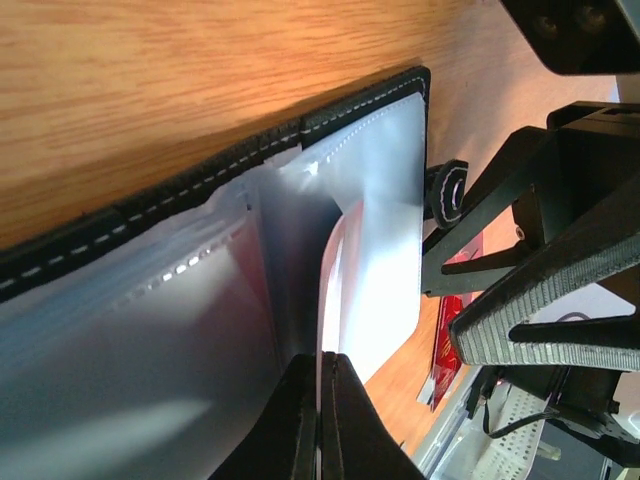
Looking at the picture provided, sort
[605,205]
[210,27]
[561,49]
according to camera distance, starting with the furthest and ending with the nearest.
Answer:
[561,49] → [605,205] → [210,27]

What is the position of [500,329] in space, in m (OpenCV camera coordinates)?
(0.053, 0.027, 0.113)

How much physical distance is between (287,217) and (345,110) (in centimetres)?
3.0

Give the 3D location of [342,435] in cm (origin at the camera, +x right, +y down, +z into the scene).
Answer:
(0.4, 3.0, 5.9)

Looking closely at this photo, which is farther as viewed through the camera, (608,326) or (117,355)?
(608,326)

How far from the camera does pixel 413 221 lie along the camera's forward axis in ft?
0.424

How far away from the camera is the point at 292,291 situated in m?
0.097

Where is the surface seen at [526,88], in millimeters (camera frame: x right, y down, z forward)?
(117, -83, 216)

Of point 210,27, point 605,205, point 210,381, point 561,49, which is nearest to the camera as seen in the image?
point 210,27

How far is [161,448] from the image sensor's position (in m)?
0.080

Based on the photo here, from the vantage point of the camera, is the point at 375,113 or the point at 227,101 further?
the point at 375,113

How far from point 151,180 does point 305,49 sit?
0.042 metres

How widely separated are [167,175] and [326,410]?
0.161 ft

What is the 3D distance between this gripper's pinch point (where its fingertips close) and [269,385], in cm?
1.6

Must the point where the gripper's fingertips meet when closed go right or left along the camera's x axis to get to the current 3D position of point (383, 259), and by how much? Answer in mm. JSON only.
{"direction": "right", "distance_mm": 21}

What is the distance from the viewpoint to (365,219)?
0.111 m

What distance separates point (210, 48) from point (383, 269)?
0.276ft

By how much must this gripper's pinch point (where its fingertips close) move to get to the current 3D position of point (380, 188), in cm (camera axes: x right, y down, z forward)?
(1.7, -4.8, 1.6)

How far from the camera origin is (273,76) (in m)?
0.077

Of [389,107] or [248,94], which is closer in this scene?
[248,94]

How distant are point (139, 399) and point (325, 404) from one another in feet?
0.114

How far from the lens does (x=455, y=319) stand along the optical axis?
0.385 ft

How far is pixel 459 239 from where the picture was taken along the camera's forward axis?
0.496ft

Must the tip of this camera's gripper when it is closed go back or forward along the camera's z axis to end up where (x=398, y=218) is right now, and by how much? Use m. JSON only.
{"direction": "forward", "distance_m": 0.028}

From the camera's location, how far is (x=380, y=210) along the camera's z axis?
0.376 ft

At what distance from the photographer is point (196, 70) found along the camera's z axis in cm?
6.4

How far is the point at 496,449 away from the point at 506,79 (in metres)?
0.868
